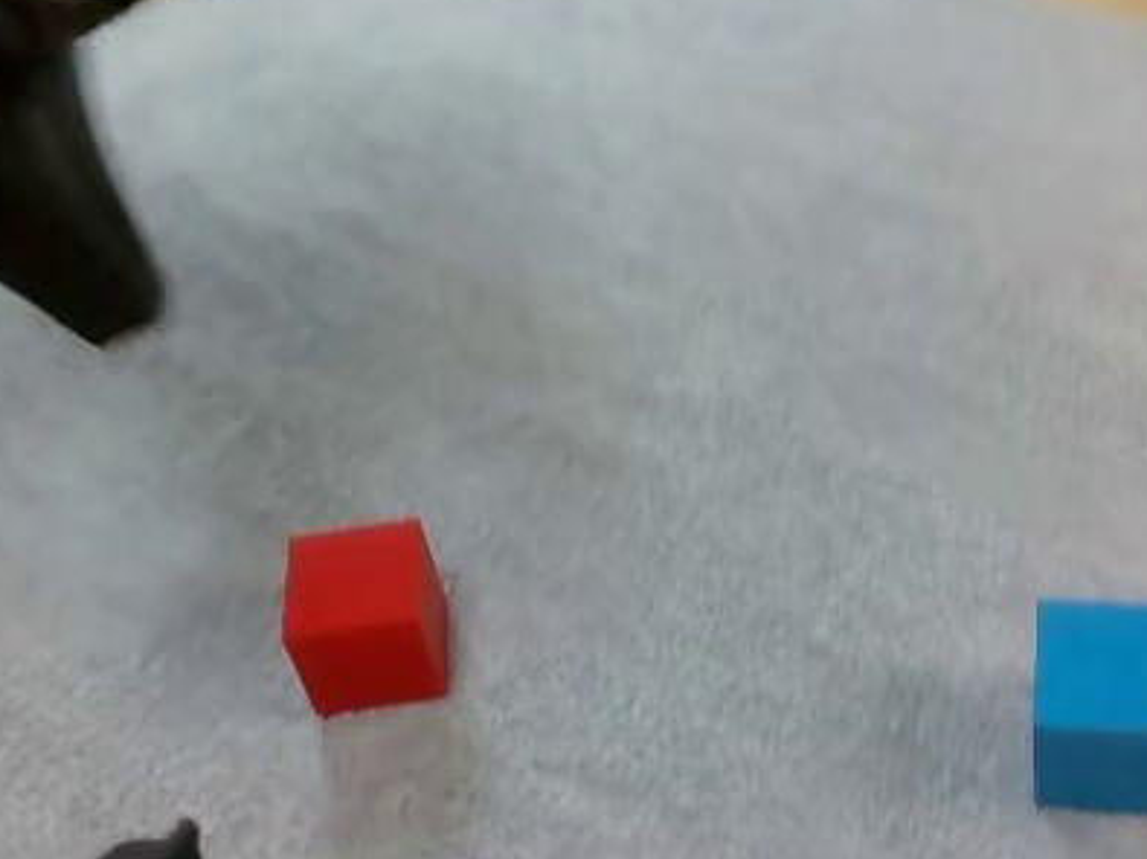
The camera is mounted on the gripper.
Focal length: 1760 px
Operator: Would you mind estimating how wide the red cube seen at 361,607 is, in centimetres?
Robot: 4.6 centimetres
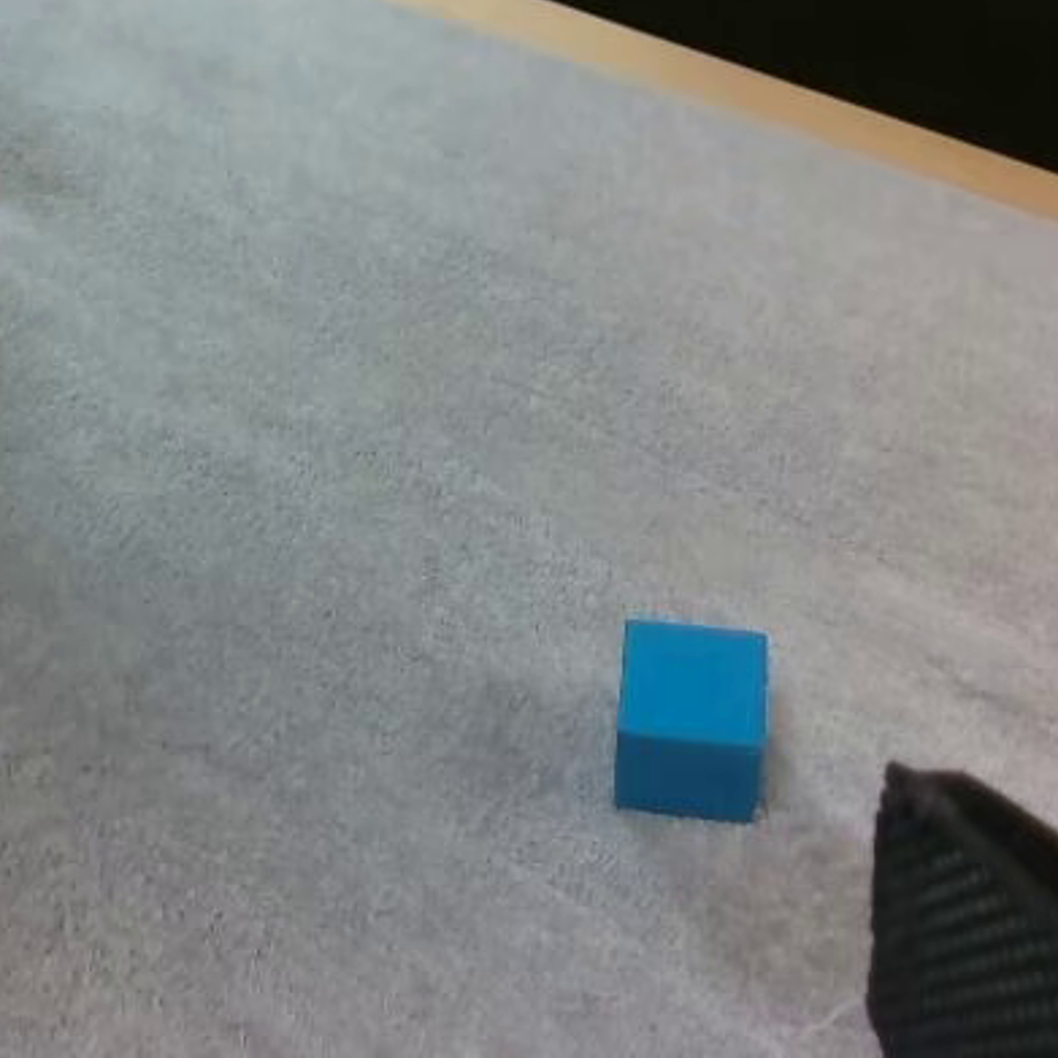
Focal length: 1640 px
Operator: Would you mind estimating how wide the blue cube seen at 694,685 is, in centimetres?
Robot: 3.9 centimetres
